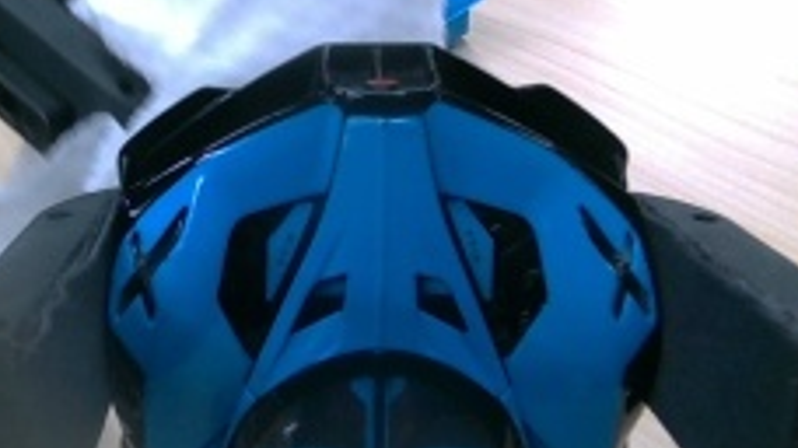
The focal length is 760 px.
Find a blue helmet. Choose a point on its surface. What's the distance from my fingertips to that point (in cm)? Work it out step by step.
Where the fingertips would meet: at (363, 239), depth ≈ 11.2 cm
Blue helmet: at (383, 316), depth ≈ 7.2 cm
Ahead = object depth - fingertip depth = 7.2 - 11.2 = -4.0 cm
Right of the fingertips ≈ -0.1 cm
Down from the fingertips ≈ 0.5 cm
Distance = sqrt(ahead^2 + right^2 + down^2) = sqrt((-4.0)^2 + (-0.1)^2 + 0.5^2) = 4.0 cm
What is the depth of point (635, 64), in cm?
34.2
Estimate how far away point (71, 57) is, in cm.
11.6
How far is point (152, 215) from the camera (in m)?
0.076
